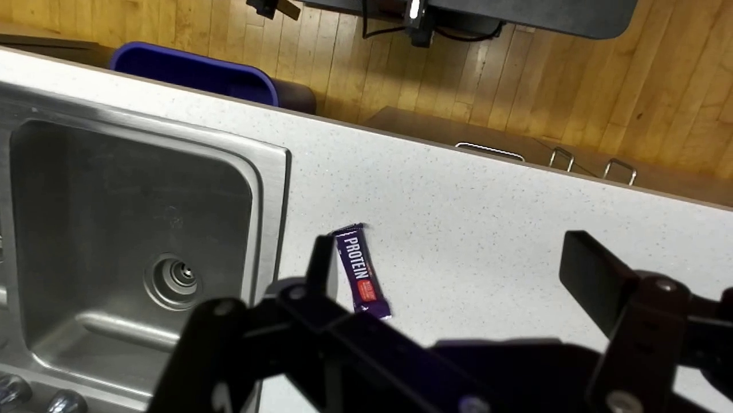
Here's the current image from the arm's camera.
1. distance from camera to point x=432, y=98 (m)?
It's 1.32 m away.
2. What's the distance from my viewpoint to the drain near x=173, y=281 (m)?
Depth: 0.80 m.
3. Where along the depth axis is point x=713, y=63, counting from the camera (m)?
Depth: 1.19 m.
4. Point x=308, y=158 vs point x=90, y=24, which is nearer the lens?
Should be point x=308, y=158.
5. Need depth of point x=701, y=218 from the camera. In m, please.
It's 0.49 m away.
6. Quick one: depth of point x=501, y=61 (m)?
1.26 m, roughly.
7. Tell me the distance from the viewpoint to point x=588, y=83. In m, please.
That's 1.25 m.
